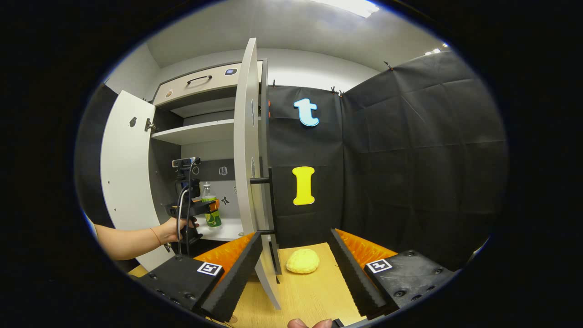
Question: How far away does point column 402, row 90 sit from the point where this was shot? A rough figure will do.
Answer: 57 centimetres.

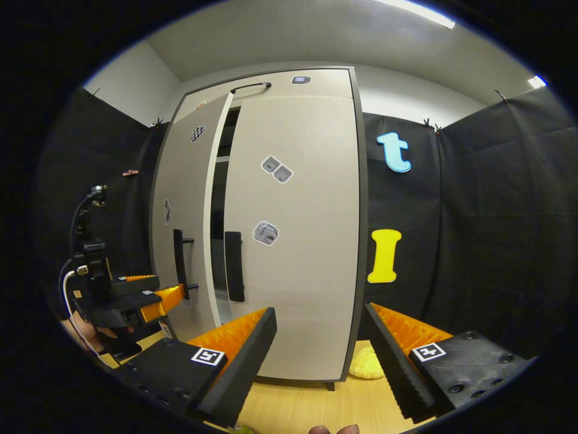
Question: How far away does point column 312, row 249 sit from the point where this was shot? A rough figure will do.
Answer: 33 centimetres.

